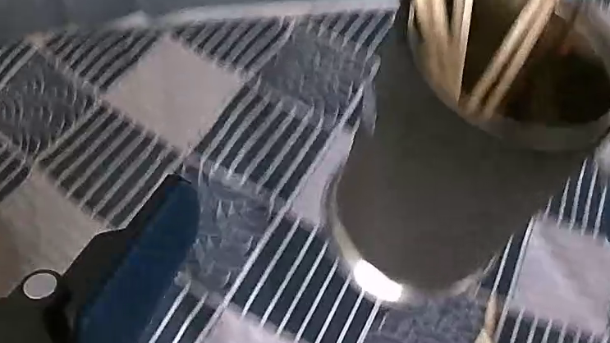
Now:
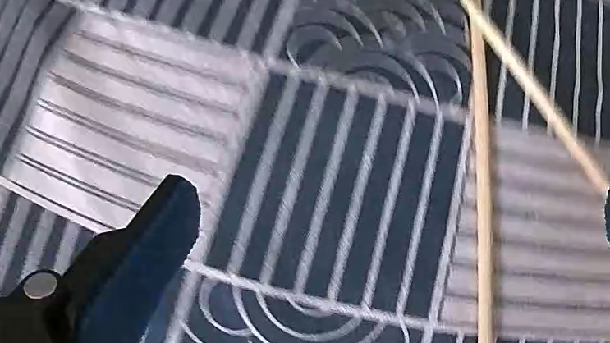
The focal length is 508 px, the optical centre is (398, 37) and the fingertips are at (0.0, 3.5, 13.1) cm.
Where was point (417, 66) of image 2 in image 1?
out of view
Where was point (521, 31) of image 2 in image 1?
out of view
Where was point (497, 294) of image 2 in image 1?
out of view
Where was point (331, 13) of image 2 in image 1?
[393, 336]
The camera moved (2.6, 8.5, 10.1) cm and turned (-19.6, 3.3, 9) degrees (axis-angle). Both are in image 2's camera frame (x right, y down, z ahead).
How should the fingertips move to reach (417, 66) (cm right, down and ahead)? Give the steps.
In image 1: out of view, so can't triangulate
Estimated depth ≈ 18.5 cm
Right of the camera = (x - centre x) · depth / focal length = (417 - 398) · 18.5 / 508 = 0.7 cm
Down from the camera = (y - centre y) · depth / focal length = (66 - 37) · 18.5 / 508 = 1.1 cm
Offset = (right, down, depth) - fingertips = (0.7, 1.1, 18.5) - (0.0, 3.5, 13.1) = (0.7, -2.4, 5.4) cm
Would the fingertips close on that exact spot? no
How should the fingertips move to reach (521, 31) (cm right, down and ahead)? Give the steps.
In image 1: out of view, so can't triangulate
Estimated depth ≈ 20.3 cm
Right of the camera = (x - centre x) · depth / focal length = (521 - 398) · 20.3 / 508 = 4.9 cm
Down from the camera = (y - centre y) · depth / focal length = (31 - 37) · 20.3 / 508 = -0.2 cm
Offset = (right, down, depth) - fingertips = (4.9, -0.2, 20.3) - (0.0, 3.5, 13.1) = (4.9, -3.7, 7.2) cm
Would the fingertips close on that exact spot? no
